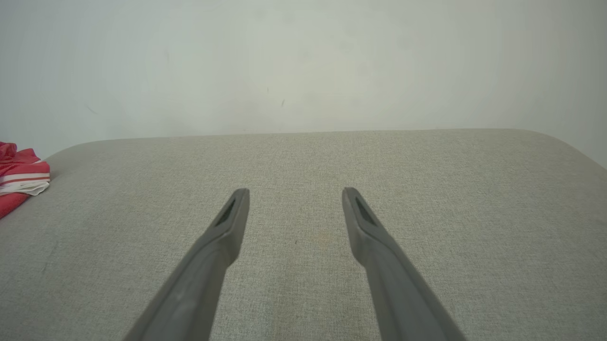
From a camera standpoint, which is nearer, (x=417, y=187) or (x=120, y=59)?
(x=417, y=187)

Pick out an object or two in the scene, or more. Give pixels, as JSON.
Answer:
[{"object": "shorts", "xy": [22, 183]}]

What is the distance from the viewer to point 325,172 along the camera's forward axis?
0.313m

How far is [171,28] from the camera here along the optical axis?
19.67 inches

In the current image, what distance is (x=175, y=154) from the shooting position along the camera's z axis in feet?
1.286

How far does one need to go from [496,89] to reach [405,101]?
7.84 inches

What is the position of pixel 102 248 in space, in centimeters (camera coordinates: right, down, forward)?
(-21.2, 8.5, 24.1)

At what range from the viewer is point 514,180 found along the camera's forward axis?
0.282 metres

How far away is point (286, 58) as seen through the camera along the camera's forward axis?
514mm

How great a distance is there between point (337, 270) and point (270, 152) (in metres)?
0.219

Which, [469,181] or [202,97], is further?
[202,97]

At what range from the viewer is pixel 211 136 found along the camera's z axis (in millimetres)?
461

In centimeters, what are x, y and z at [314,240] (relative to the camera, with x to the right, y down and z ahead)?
(1.2, 7.1, 22.9)

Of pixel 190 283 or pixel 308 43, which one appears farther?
pixel 308 43

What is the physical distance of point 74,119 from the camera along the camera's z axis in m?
0.667

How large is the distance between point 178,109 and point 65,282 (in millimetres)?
490

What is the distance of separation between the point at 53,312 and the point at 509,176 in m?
0.511

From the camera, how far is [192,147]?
413mm
